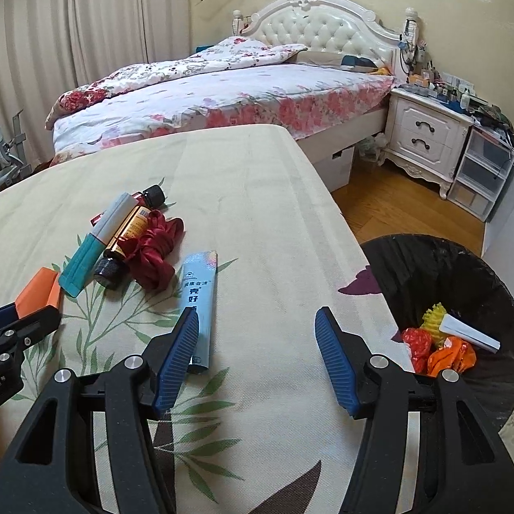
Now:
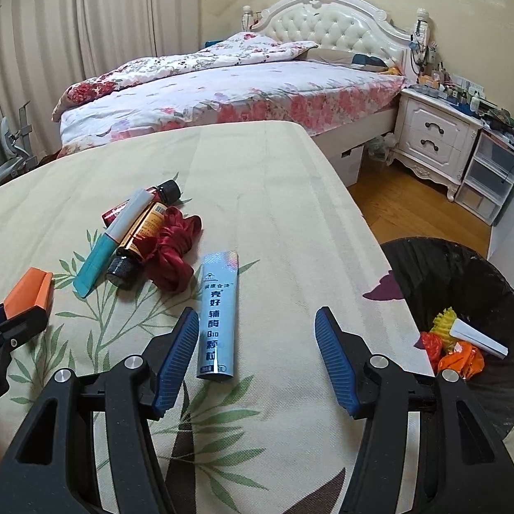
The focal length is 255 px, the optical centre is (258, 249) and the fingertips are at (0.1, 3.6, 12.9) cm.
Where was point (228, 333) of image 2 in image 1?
[205, 328]
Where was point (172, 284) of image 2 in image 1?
[153, 283]
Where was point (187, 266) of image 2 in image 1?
[167, 266]
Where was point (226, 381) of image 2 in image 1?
[203, 373]
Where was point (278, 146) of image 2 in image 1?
[261, 149]
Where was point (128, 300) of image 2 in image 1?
[114, 299]
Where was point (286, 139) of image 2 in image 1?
[269, 143]
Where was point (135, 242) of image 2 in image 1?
[119, 243]
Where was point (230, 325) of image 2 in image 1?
[207, 320]
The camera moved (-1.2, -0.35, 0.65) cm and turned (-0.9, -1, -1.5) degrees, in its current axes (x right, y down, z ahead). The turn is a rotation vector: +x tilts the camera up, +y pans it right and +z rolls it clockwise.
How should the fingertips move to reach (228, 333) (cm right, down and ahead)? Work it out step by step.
In image 1: (205, 328)
Lens distortion: too large to triangulate
Depth by eye: about 12.3 cm
Right of the camera: about -1.5 cm
Down from the camera: about 4.2 cm
From the fingertips = (right, down, depth) - fingertips = (-1.5, 4.2, 12.3) - (0.1, 3.6, 12.9) = (-1.6, 0.6, -0.6) cm
Is that point where the fingertips would close? yes
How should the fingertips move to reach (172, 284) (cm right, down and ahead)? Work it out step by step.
In image 1: (153, 283)
Lens distortion: too large to triangulate
Depth by eye: about 13.9 cm
Right of the camera: about -4.9 cm
Down from the camera: about 2.0 cm
From the fingertips = (right, down, depth) - fingertips = (-4.9, 2.0, 13.9) - (0.1, 3.6, 12.9) = (-5.0, -1.6, 1.0) cm
Is that point where the fingertips would close? no
